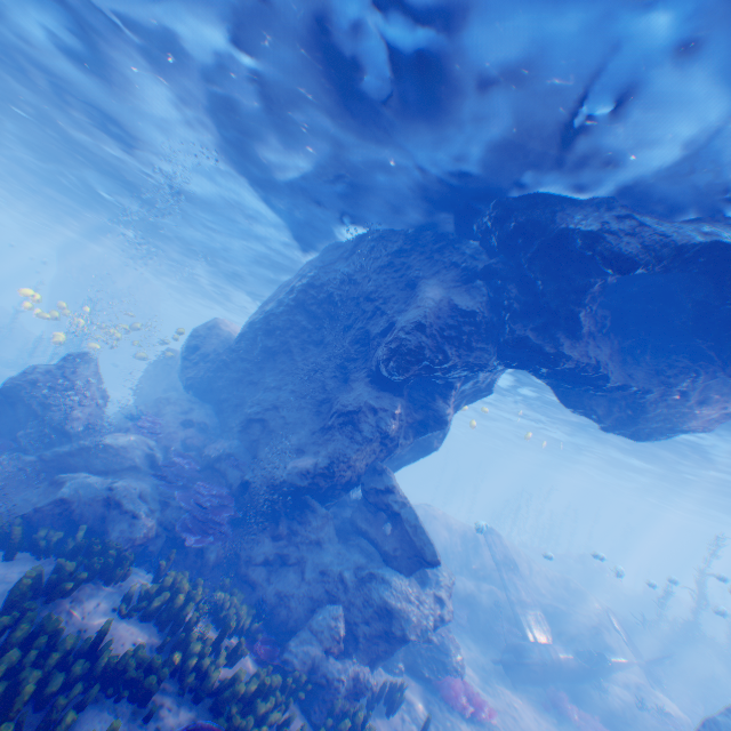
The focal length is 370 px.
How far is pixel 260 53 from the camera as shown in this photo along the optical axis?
7629mm

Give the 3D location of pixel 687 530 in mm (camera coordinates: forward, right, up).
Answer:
(78188, 68781, -35307)

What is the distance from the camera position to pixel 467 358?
10445mm

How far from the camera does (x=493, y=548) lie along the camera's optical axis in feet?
66.6

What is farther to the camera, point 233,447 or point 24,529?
point 233,447

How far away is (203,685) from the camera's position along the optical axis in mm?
6090

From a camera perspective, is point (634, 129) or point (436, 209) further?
point (436, 209)

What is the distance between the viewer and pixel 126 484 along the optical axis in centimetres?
929

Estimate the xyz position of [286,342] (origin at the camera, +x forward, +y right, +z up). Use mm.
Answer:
(13867, -3012, 888)

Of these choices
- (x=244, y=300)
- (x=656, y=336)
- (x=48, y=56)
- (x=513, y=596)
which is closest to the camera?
(x=656, y=336)

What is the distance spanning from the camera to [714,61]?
194 inches

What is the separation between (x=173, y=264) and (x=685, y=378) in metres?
32.9

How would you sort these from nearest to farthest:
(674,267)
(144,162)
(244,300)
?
(674,267)
(144,162)
(244,300)

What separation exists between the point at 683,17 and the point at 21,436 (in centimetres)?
1705

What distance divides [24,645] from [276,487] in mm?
5854

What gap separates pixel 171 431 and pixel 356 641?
968 cm

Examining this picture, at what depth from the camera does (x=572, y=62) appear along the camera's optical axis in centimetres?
559

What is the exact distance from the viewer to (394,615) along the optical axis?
9531 millimetres

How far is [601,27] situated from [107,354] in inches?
1891

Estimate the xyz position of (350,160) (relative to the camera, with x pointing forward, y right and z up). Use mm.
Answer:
(9672, -408, 5425)

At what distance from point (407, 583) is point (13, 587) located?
8369mm

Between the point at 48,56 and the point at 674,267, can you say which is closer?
the point at 674,267

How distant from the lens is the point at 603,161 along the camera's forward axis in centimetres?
691
